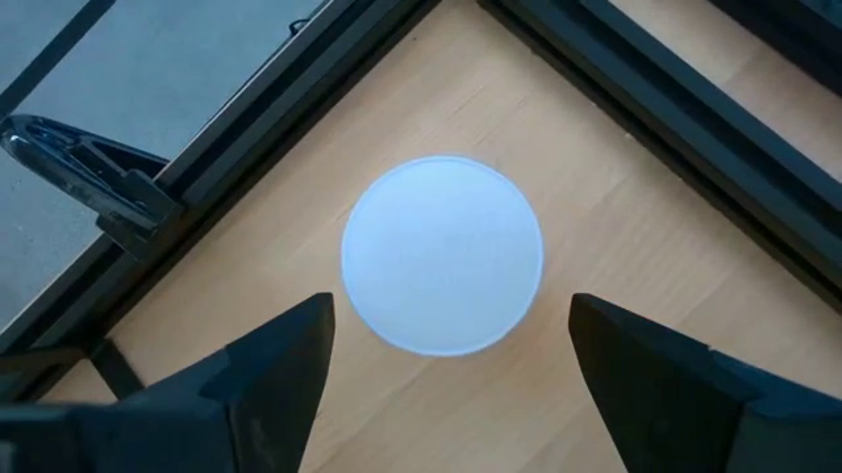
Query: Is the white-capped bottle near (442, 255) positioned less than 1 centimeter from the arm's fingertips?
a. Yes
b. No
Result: b
